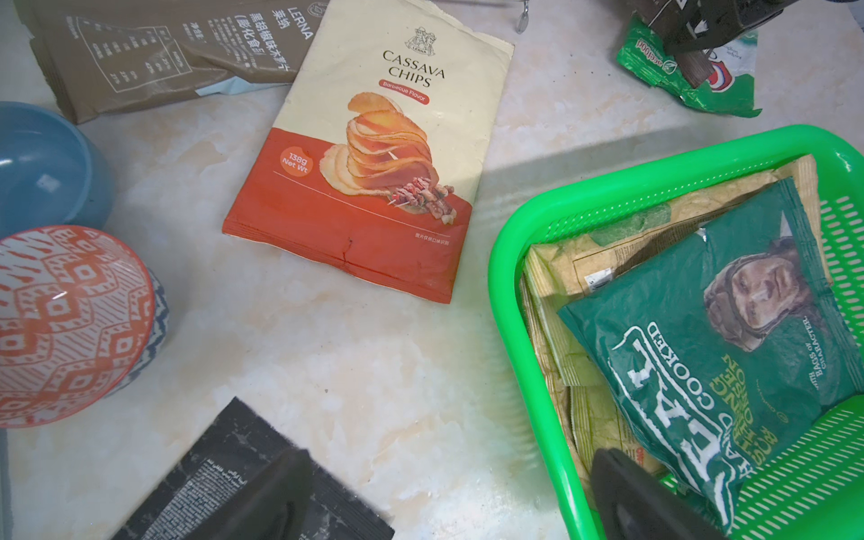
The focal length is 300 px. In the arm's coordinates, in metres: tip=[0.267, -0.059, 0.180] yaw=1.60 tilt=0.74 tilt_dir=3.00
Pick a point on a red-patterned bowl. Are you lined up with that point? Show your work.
Red-patterned bowl: at (100, 282)
Going straight down, the gripper lands at: (411, 402)
Offset right in the picture ≈ -0.200 m
Offset up in the picture ≈ 0.075 m
Picture right, in the arm's axes = (cos(yaw), sin(yaw)) = (cos(1.60), sin(1.60)) = (-0.029, 1.000)
Picture up, in the arm's axes = (-sin(yaw), cos(yaw)) = (-1.000, -0.029)
Move = offset right × picture right + offset up × picture up = -0.200 × (-0.029, 1.000) + 0.075 × (-1.000, -0.029) = (-0.069, -0.202) m
Target = tip + move = (0.267, -0.059) + (-0.069, -0.202) = (0.198, -0.261) m
Distance to move = √((-0.069)² + (-0.202)²) = 0.213 m
Lined up (within 0.02 m)? 0.213 ≥ 0.02, so no
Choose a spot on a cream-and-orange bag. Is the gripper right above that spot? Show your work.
Cream-and-orange bag: at (358, 192)
Going straight down, the gripper lands at: (411, 402)
Offset right in the picture ≈ -0.052 m
Offset up in the picture ≈ 0.168 m
Picture right, in the arm's axes = (cos(yaw), sin(yaw)) = (cos(1.60), sin(1.60)) = (-0.029, 1.000)
Picture up, in the arm's axes = (-sin(yaw), cos(yaw)) = (-1.000, -0.029)
Move = offset right × picture right + offset up × picture up = -0.052 × (-0.029, 1.000) + 0.168 × (-1.000, -0.029) = (-0.166, -0.057) m
Target = tip + move = (0.267, -0.059) + (-0.166, -0.057) = (0.101, -0.116) m
Distance to move = √((-0.166)² + (-0.057)²) = 0.176 m
Lined up (within 0.02 m)? 0.176 ≥ 0.02, so no
